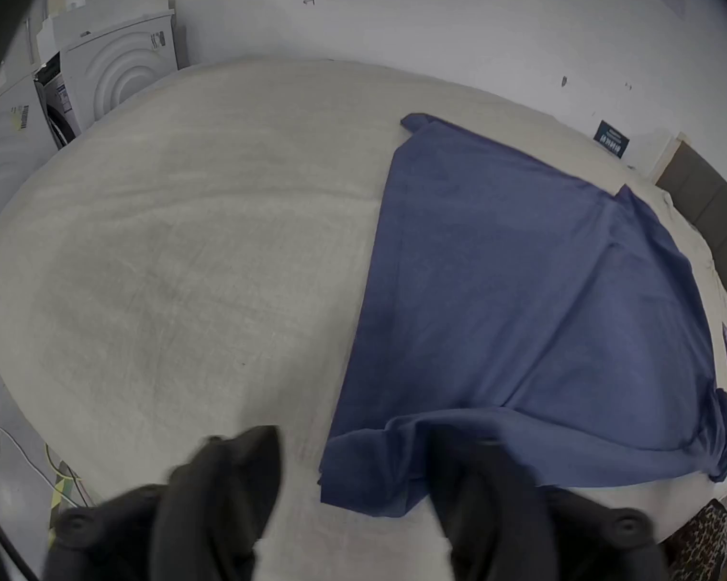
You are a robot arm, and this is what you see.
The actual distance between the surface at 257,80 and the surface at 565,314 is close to 72.2 centimeters.
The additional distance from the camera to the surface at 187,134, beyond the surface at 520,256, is 8.2 centimeters.
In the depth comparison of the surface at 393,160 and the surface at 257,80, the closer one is the surface at 393,160.
